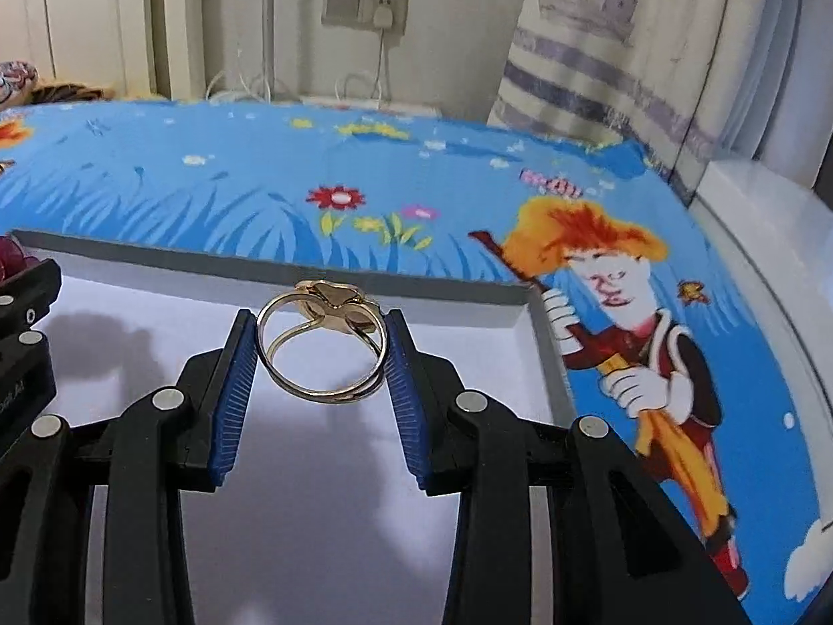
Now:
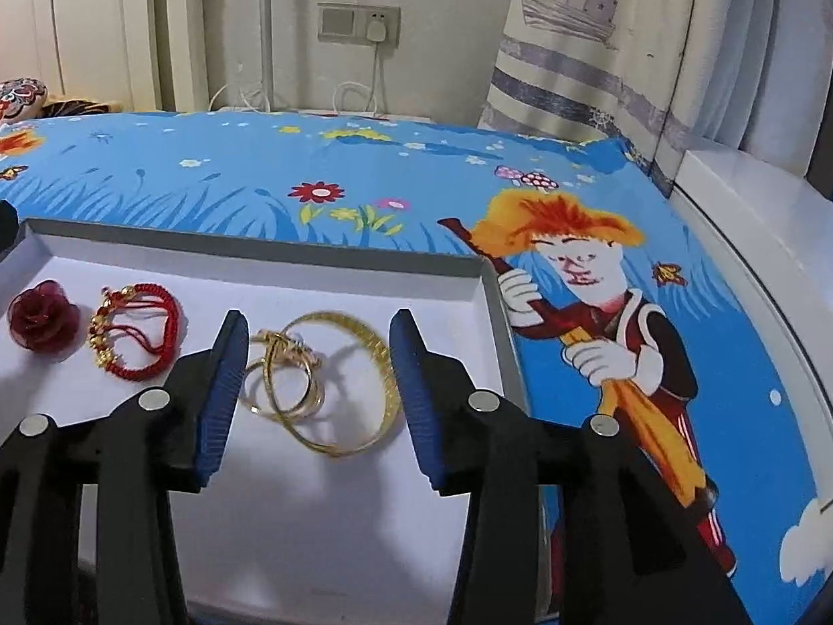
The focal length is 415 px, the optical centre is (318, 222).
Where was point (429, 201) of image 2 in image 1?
[456, 210]
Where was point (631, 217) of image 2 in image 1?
[655, 229]
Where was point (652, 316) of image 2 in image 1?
[680, 339]
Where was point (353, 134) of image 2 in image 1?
[369, 130]
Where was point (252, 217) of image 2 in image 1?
[268, 226]
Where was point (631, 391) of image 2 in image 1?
[664, 420]
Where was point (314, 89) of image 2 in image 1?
[316, 75]
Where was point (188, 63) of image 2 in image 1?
[185, 46]
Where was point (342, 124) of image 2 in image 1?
[357, 119]
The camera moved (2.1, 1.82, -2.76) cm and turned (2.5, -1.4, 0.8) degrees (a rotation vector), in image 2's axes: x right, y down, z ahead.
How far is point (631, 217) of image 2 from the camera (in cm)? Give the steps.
In image 1: (655, 229)
Lens distortion: too large to triangulate
Estimated depth ≈ 29.7 cm
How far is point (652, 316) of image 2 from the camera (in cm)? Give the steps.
In image 1: (680, 339)
Lens distortion: too large to triangulate
Estimated depth ≈ 20.1 cm
